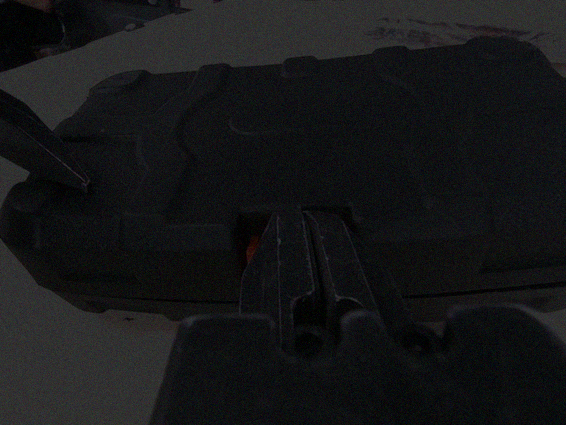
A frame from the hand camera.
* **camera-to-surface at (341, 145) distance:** 12.6 cm
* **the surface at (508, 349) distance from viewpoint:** 4.4 cm
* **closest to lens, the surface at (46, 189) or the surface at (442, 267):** The surface at (442, 267)
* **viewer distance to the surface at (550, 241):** 10.1 cm
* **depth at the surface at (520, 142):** 12.0 cm
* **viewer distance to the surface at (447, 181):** 10.8 cm
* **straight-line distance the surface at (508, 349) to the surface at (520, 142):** 10.1 cm
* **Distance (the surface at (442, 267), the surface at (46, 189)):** 13.7 cm
